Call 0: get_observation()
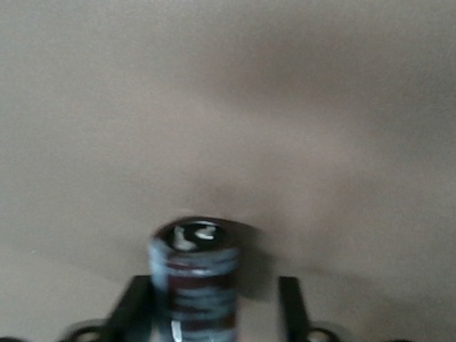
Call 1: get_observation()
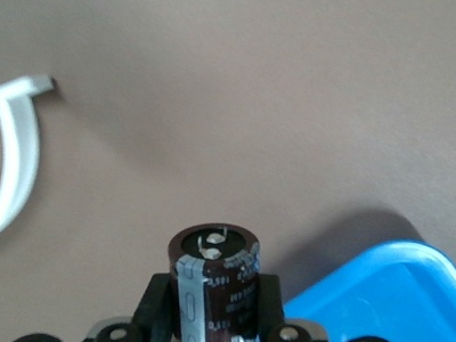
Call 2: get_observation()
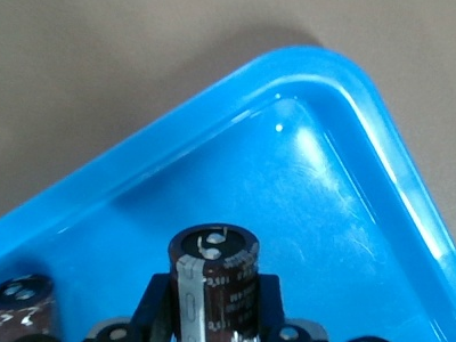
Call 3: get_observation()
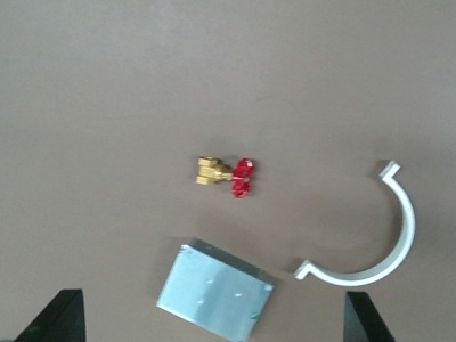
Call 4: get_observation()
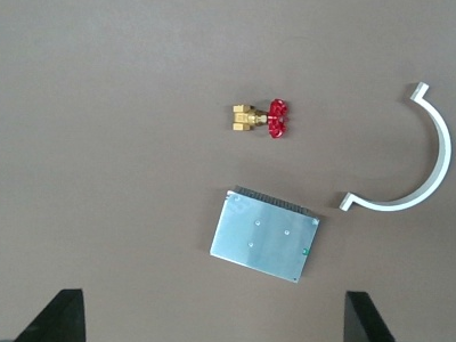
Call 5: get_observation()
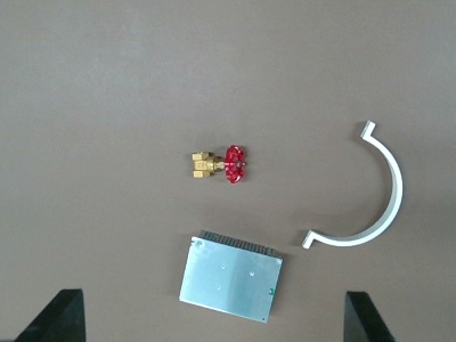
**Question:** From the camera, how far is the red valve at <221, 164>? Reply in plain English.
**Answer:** Measured from the camera, the red valve at <221, 164> is 621 mm away.

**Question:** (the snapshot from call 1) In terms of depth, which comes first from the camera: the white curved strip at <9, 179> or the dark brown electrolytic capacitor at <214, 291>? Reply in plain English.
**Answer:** Between the dark brown electrolytic capacitor at <214, 291> and the white curved strip at <9, 179>, the nearer to the camera turns out to be the dark brown electrolytic capacitor.

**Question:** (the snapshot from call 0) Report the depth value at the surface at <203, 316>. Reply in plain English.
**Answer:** The surface at <203, 316> lies at roughly 144 mm from the camera.

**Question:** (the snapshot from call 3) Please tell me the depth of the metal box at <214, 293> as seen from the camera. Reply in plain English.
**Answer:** The metal box at <214, 293> appears at a camera distance of 599 mm.

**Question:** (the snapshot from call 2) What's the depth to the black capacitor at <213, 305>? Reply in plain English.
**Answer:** From the lens, the black capacitor at <213, 305> is about 137 mm away.

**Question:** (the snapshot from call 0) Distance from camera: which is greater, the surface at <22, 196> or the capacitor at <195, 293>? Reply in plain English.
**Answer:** Between the surface at <22, 196> and the capacitor at <195, 293>, the greater distance from the camera belongs to the surface at <22, 196>.

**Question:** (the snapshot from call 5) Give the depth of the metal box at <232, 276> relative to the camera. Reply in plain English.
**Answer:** From the lens, the metal box at <232, 276> is about 629 mm away.

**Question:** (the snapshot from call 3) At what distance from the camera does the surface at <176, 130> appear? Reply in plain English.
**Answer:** The surface at <176, 130> has a depth from the camera of 601 mm.

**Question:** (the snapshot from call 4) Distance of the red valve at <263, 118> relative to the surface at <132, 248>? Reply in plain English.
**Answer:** A string stretched from the surface at <132, 248> to the red valve at <263, 118> would measure 287 mm.

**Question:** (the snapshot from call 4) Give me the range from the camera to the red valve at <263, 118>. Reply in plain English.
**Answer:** Seen from the camera, the red valve at <263, 118> lies at a depth of 593 mm.

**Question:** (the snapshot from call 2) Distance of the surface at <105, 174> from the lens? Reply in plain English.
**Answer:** Relative to the camera, the surface at <105, 174> sits at a depth of 177 mm.

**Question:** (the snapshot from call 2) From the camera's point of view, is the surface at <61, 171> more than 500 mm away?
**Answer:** No.

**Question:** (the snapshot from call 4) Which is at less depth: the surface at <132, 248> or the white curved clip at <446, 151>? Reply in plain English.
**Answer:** Of the surface at <132, 248> and the white curved clip at <446, 151>, the lower depth value goes to the white curved clip at <446, 151>.

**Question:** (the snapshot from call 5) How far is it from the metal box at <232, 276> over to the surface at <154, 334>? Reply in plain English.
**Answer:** The segment joining the metal box at <232, 276> and the surface at <154, 334> has a length of 173 mm.

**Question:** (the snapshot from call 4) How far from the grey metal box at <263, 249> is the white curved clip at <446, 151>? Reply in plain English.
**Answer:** The real-world distance between the white curved clip at <446, 151> and the grey metal box at <263, 249> is approximately 275 mm.

